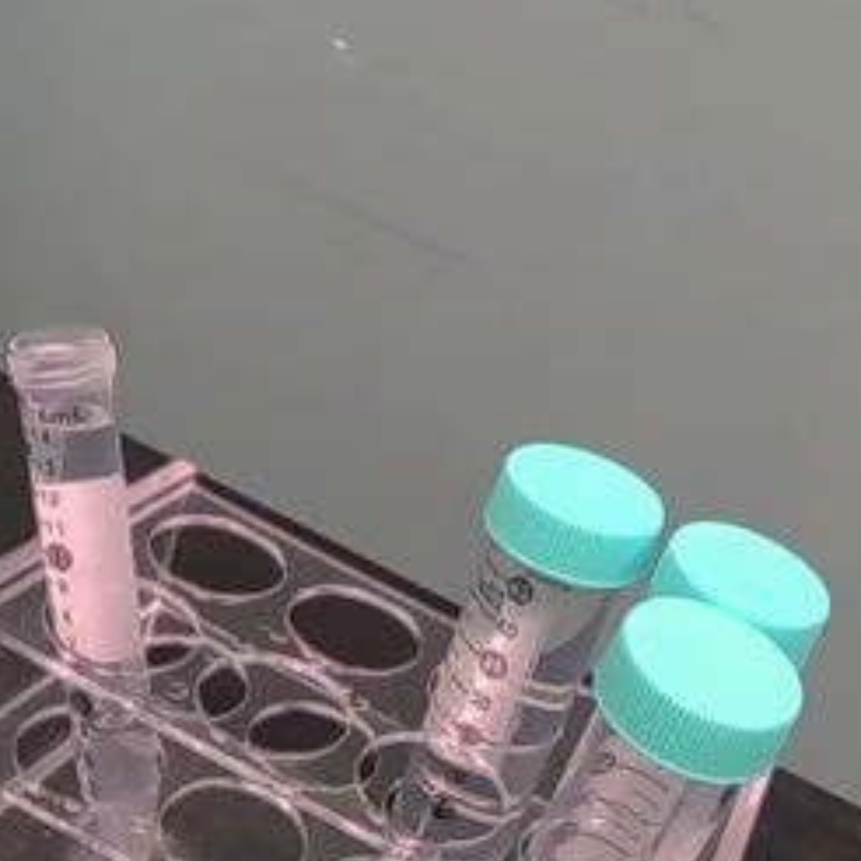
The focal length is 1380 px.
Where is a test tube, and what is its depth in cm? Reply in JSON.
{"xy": [57, 365], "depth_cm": 24.5}
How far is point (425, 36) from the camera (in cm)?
75.0
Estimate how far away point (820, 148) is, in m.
0.706
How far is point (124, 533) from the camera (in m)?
0.264
